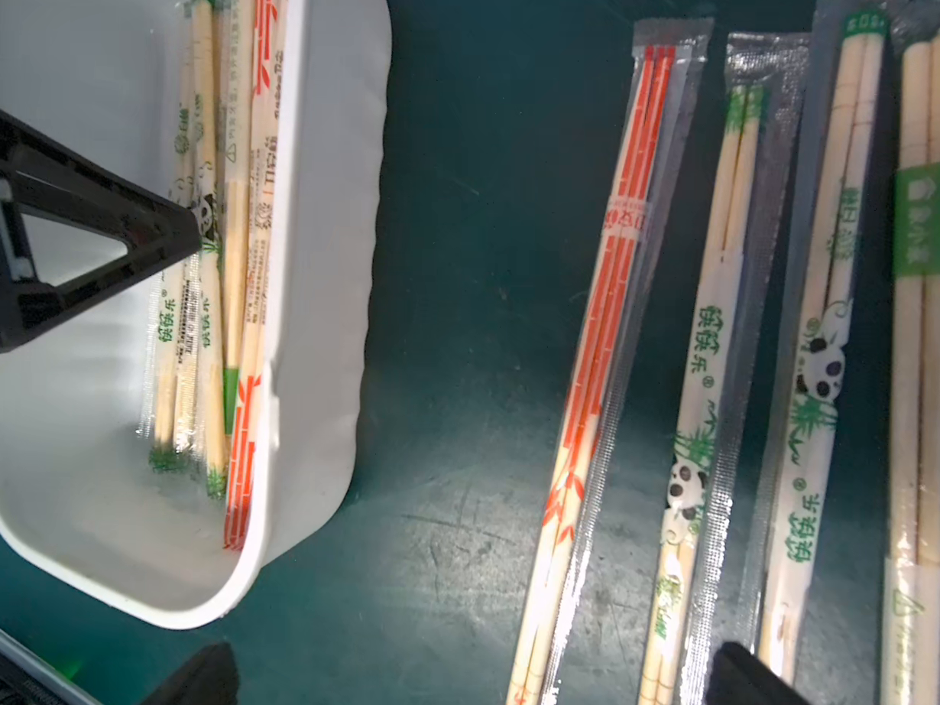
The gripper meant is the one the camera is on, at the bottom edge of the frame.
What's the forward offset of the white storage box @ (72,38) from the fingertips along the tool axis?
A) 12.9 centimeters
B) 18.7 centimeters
B
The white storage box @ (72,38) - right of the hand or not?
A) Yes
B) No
B
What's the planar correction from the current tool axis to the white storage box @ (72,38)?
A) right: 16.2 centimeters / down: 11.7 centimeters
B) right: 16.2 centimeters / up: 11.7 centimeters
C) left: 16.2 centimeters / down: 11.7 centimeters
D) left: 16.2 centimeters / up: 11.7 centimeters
D
